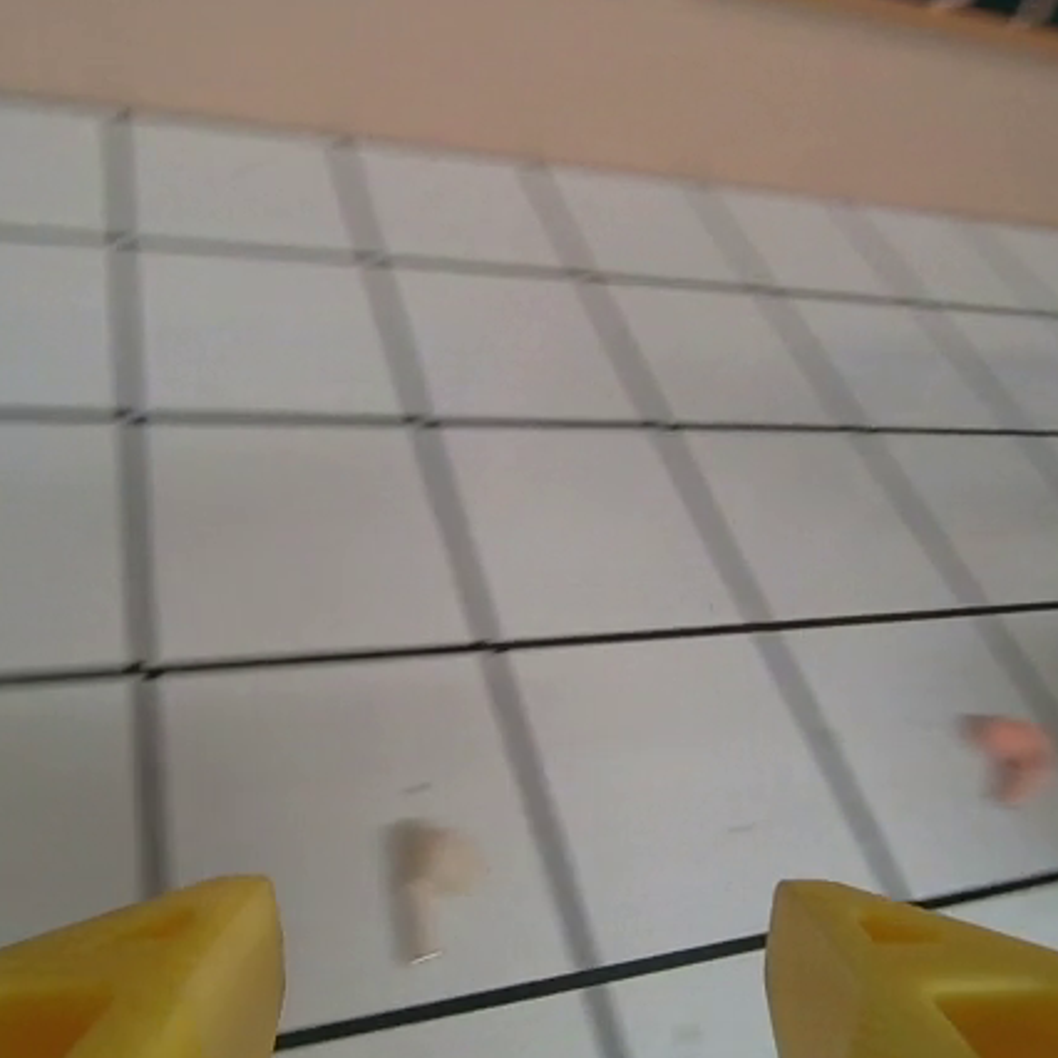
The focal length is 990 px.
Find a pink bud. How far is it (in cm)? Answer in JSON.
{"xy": [1009, 751], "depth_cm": 32.8}
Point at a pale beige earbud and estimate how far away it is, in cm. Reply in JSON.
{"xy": [423, 877], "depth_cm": 24.7}
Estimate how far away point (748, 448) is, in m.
0.401
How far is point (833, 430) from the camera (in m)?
0.425
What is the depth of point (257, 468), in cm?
32.2
